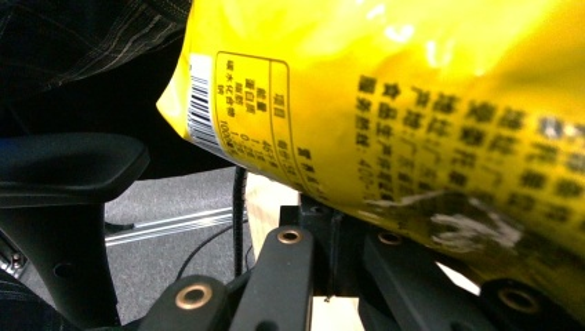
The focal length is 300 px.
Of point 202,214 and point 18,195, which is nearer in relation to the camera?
point 18,195

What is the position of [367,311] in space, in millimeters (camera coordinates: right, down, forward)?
(18, 36, 73)

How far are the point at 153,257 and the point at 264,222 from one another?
3.113 feet

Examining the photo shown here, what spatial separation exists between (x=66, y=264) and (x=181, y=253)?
76.8 cm

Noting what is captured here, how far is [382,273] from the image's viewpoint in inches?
2.56

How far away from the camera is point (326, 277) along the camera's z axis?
8.1cm

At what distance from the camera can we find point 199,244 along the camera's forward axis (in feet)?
3.522

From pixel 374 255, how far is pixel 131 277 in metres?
1.107

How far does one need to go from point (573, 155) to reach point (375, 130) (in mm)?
30

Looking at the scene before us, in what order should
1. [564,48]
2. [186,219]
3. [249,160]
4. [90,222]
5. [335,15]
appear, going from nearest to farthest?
[564,48], [335,15], [249,160], [90,222], [186,219]

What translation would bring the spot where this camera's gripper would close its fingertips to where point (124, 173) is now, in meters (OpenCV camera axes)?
(-0.156, 0.000, 0.150)

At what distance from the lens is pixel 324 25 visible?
0.066 meters

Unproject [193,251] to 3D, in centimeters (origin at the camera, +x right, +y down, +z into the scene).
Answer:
(-34.1, 30.0, 103.9)

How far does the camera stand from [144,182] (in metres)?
1.400

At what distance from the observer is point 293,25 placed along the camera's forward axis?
0.226ft

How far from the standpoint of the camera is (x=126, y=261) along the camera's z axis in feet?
3.379

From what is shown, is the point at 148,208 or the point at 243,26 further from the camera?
the point at 148,208

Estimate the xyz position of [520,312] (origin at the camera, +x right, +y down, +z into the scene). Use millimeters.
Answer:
(41, 26, 53)

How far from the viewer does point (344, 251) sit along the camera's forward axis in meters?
0.080

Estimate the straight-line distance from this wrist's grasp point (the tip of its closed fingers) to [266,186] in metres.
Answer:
0.178

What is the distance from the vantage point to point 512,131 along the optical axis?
1.73 inches

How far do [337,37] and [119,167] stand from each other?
26.5cm

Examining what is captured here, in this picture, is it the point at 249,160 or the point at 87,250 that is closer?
the point at 249,160

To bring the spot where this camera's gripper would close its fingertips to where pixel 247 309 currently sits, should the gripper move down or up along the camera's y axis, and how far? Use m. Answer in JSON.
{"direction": "down", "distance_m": 0.018}

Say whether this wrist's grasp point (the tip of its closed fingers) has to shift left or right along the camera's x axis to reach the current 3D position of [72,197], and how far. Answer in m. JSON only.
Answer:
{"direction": "left", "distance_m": 0.188}

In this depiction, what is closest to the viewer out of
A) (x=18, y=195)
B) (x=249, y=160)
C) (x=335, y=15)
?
(x=335, y=15)

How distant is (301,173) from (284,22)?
0.127ft
